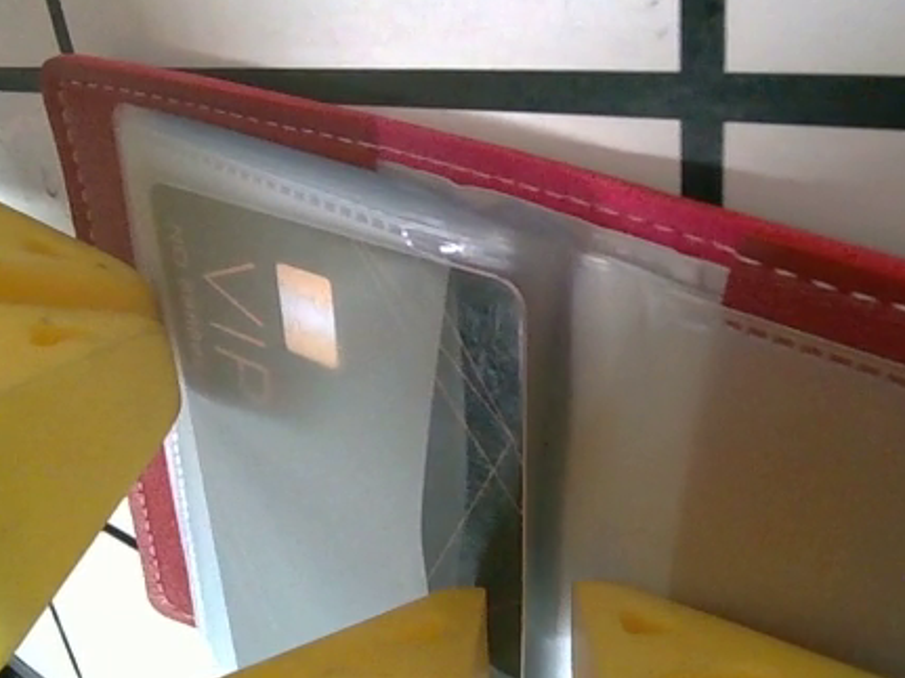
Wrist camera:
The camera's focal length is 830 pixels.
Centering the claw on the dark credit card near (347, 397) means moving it 2.1 cm to the left and 2.2 cm up.
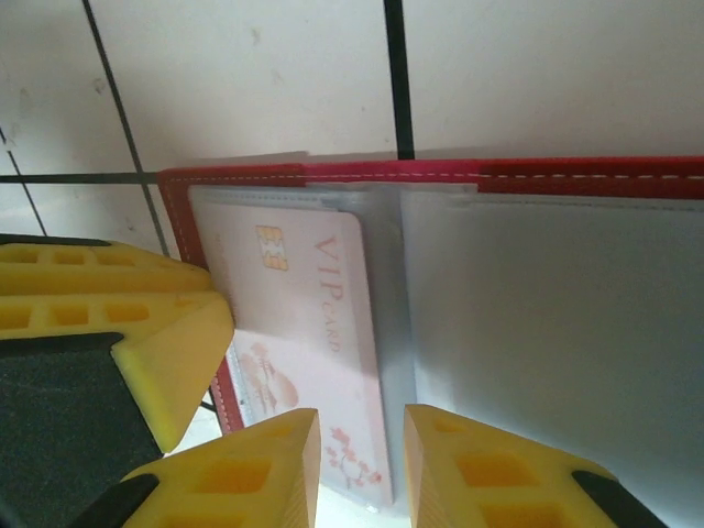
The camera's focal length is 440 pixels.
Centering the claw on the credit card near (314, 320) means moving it 1.2 cm to the left and 1.2 cm up.
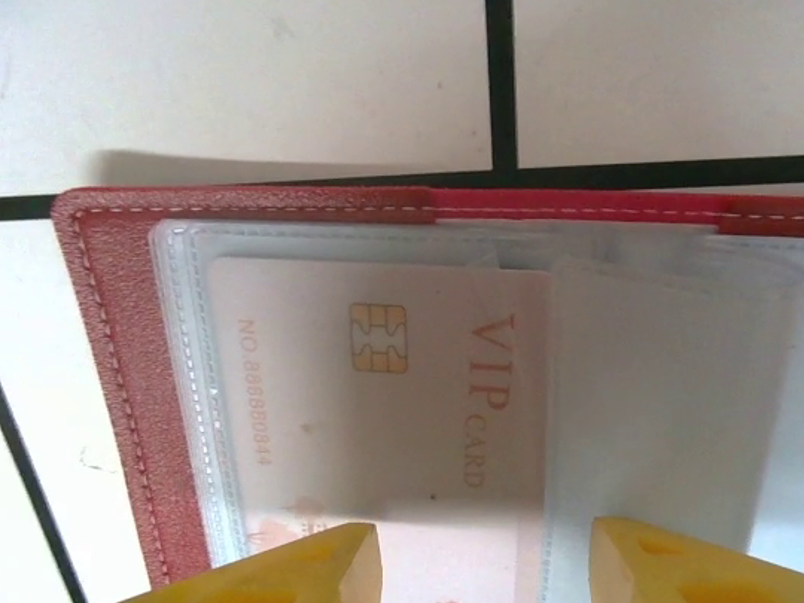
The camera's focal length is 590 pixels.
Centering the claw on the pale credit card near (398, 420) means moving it 1.4 cm to the left and 1.7 cm up.
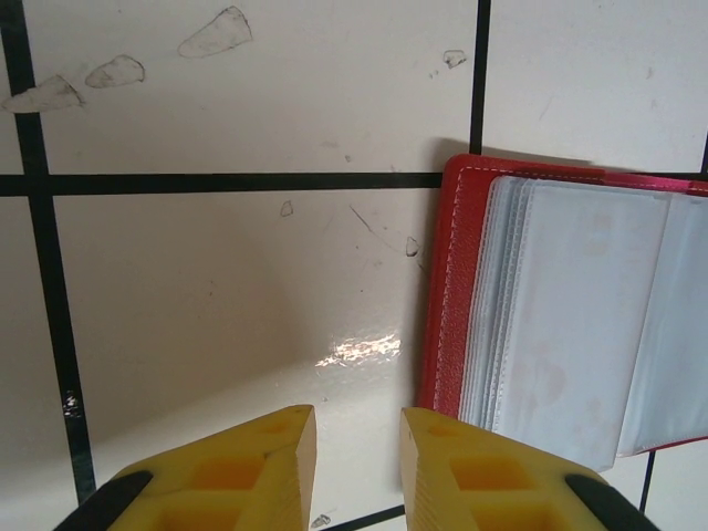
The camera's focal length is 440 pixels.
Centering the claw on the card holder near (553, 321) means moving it 5.7 cm to the right and 0.2 cm up.
